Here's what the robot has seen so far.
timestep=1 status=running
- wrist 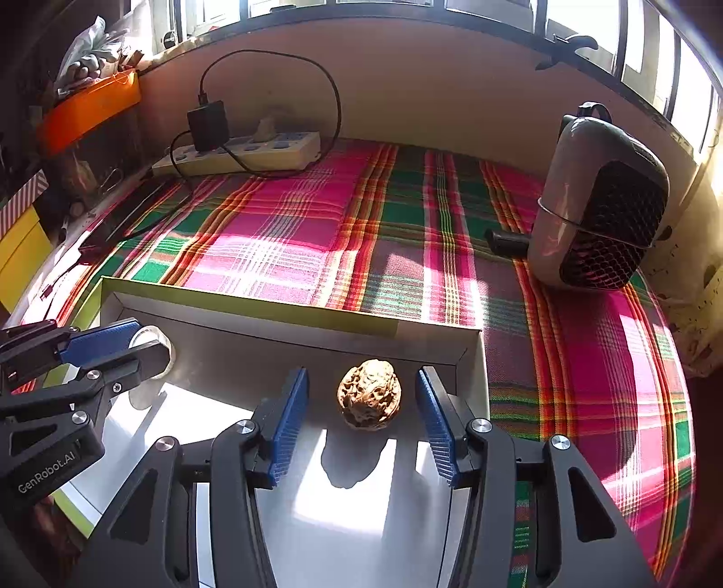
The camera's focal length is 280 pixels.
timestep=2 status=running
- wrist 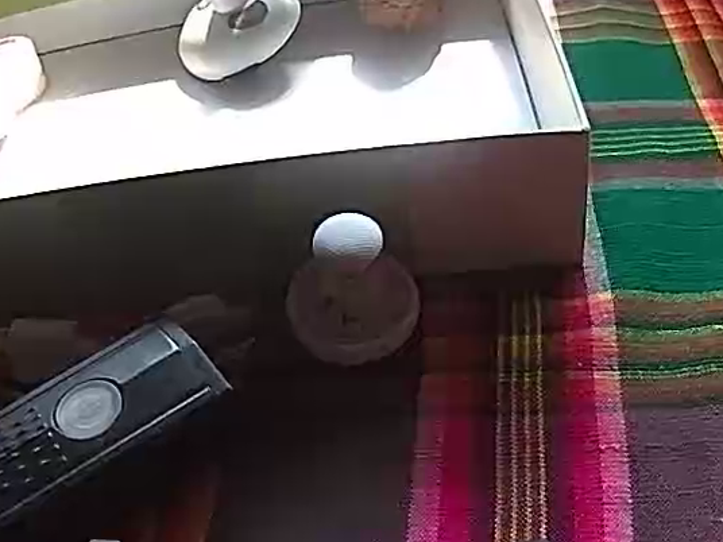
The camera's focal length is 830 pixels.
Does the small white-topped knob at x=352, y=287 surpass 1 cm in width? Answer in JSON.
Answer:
{"result": true}
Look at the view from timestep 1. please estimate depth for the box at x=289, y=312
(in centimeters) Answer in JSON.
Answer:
{"result_cm": 12.7}
